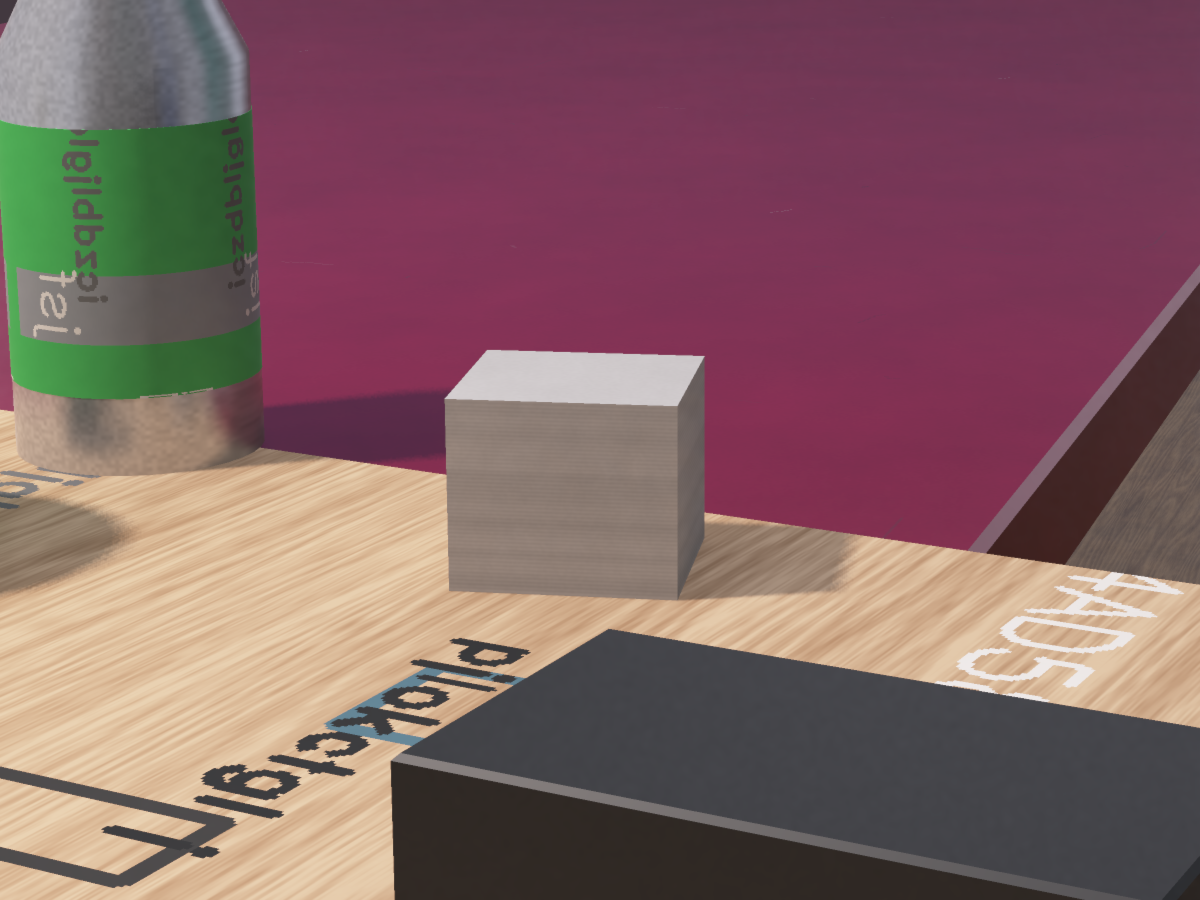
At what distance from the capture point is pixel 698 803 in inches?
11.97

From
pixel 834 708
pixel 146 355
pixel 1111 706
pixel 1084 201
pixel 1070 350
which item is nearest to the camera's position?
pixel 834 708

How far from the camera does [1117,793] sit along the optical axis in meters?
0.306

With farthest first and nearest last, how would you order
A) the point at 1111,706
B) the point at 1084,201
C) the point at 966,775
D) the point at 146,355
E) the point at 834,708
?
the point at 1084,201 > the point at 146,355 > the point at 1111,706 > the point at 834,708 > the point at 966,775

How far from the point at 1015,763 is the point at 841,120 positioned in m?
0.683

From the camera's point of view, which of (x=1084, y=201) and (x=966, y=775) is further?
(x=1084, y=201)

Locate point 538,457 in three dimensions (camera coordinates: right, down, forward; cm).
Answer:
(-1.0, 0.1, 46.4)

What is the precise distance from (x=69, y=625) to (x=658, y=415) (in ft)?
0.327

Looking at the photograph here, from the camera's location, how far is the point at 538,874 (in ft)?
1.026

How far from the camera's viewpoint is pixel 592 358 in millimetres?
490

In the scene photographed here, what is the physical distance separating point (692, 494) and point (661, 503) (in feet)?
0.064

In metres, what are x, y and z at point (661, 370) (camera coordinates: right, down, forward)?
(0.010, -0.013, 0.481)

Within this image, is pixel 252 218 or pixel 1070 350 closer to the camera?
pixel 252 218

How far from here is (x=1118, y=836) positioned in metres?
0.295

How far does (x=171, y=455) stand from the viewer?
54.3cm

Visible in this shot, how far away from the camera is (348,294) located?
70.9 cm

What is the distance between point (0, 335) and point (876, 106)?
42.8 centimetres

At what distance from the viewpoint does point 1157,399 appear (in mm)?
674

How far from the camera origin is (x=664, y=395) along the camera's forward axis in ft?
1.525

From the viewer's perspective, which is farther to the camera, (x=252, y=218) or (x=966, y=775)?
(x=252, y=218)

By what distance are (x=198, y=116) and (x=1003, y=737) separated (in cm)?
25.9

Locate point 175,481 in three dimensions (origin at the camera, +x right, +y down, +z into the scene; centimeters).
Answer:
(-8.0, 0.6, 53.8)

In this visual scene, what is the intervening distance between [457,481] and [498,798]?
158 millimetres
